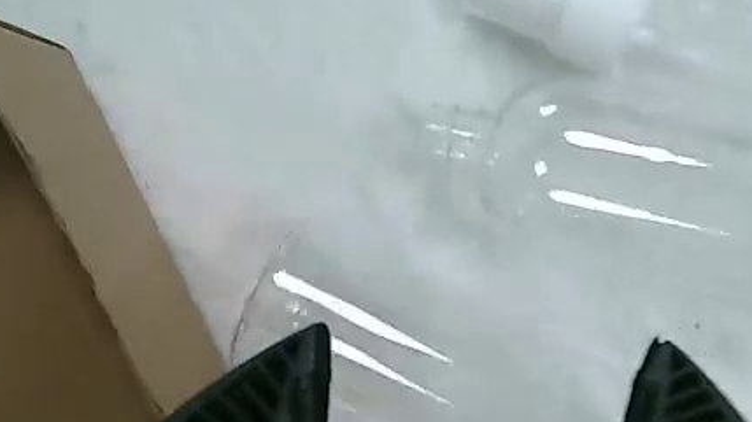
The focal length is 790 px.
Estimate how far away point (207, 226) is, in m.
0.246
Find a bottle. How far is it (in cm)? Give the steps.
Position in the image: (688, 195)
Edges: (663, 284), (700, 102)
Size in the image = sqrt((700 - 663)**2 + (284 - 102)**2) = 186 px
Physical size ~ 5.0 cm
Depth = focal length * physical size / size in the image = 790 * 5.0 / 186 = 21.2 cm
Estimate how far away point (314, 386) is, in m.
0.129
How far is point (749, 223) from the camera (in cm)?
21.1
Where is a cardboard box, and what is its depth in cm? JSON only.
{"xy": [28, 330], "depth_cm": 26.0}
